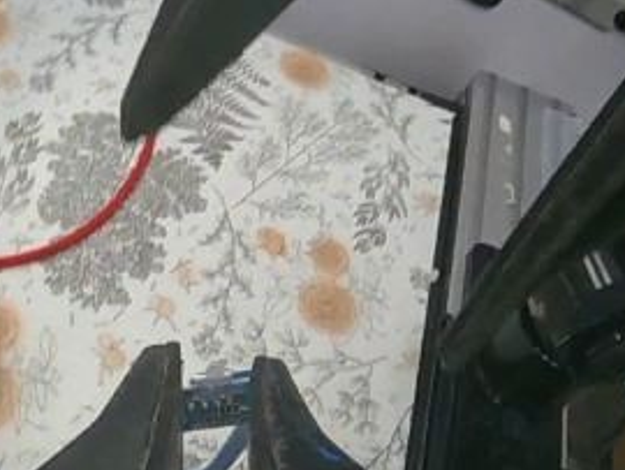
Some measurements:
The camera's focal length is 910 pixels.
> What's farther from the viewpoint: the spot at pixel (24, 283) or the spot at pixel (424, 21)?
The spot at pixel (424, 21)
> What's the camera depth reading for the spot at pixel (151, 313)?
About 51.7 cm
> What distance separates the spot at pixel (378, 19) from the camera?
About 74.3 cm
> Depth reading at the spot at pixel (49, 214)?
About 53.3 cm
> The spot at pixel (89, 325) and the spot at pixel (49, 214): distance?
About 7.9 cm
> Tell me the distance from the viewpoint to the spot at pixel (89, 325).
About 49.7 cm
